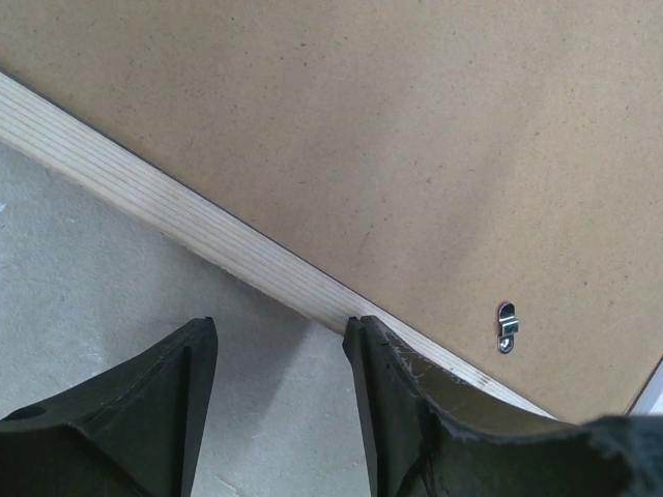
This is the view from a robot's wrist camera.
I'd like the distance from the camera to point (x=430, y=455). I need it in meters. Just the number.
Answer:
0.067
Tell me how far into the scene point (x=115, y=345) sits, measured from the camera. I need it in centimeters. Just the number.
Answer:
14.3
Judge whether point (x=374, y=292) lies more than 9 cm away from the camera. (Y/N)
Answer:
Y.
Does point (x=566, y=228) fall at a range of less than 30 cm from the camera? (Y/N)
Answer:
Y.
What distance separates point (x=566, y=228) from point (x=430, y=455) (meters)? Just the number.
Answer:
0.150
